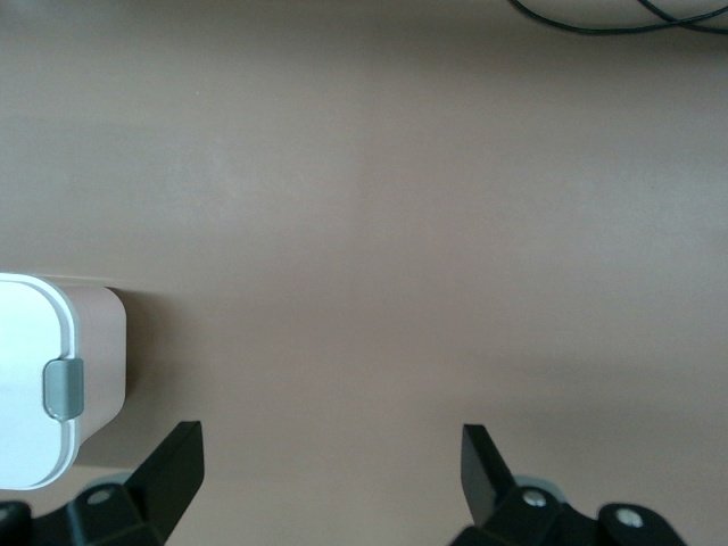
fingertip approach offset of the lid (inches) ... 11.4
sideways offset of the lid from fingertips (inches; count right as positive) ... -12.9
